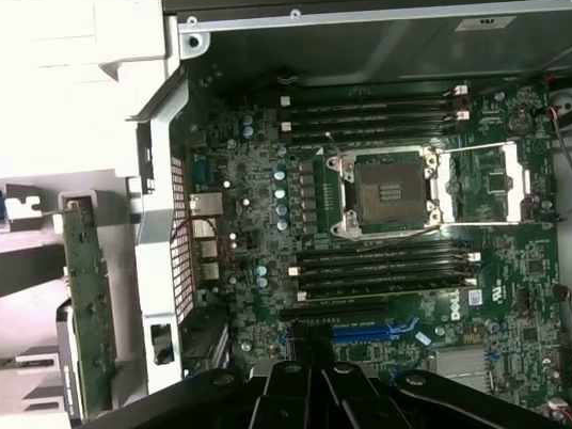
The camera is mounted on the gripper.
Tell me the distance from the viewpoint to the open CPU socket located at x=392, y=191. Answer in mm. 353
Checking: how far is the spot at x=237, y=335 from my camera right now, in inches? 14.0
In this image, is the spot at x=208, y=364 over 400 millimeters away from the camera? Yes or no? no
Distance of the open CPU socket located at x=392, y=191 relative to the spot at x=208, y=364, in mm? 202
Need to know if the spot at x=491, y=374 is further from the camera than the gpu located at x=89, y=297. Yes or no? yes
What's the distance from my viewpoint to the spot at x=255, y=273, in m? 0.354
